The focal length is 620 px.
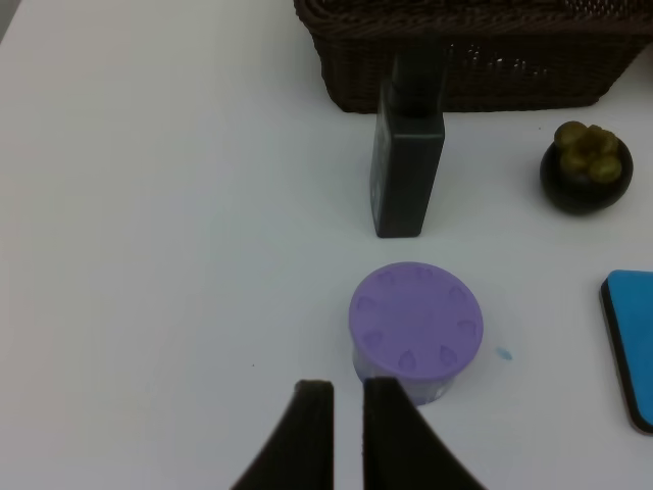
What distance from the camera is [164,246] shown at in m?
0.464

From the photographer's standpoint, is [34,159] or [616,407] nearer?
[616,407]

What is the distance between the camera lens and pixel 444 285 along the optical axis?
1.253ft

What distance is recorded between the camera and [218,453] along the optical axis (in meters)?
0.378

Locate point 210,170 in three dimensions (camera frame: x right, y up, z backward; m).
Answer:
(-0.099, 0.063, -0.506)

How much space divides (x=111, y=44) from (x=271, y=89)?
0.538 ft

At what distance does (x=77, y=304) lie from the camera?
43.4cm

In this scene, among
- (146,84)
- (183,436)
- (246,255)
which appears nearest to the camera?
(183,436)

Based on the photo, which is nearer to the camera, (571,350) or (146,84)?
(571,350)

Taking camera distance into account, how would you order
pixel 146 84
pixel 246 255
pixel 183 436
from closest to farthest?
pixel 183 436 < pixel 246 255 < pixel 146 84

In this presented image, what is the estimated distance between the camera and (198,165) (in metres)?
0.508

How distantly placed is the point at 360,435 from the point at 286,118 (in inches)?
11.05

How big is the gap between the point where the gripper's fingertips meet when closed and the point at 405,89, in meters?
0.282

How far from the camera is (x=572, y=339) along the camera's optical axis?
429 mm

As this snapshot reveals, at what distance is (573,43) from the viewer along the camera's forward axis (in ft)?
1.550

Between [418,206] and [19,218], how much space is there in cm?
30.0

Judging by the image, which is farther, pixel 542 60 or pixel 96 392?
pixel 542 60

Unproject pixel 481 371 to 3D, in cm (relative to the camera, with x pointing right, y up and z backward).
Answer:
(10.0, -8.2, -41.4)

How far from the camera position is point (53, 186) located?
0.492m

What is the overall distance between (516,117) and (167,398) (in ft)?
1.208

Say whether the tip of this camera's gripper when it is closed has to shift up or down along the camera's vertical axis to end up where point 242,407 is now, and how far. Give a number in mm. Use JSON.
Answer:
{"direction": "down", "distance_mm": 72}

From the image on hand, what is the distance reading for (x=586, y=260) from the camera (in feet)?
1.525

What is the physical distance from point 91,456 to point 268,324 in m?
0.135

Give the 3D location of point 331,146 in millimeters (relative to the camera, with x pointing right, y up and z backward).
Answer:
(0, 86, -523)

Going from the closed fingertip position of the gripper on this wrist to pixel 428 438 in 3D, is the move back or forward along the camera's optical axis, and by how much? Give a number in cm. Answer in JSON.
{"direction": "back", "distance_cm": 2.9}

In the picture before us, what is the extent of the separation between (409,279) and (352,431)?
0.334ft

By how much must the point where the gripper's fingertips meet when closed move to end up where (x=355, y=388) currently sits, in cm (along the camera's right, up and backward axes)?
(1.2, -6.2, -28.1)
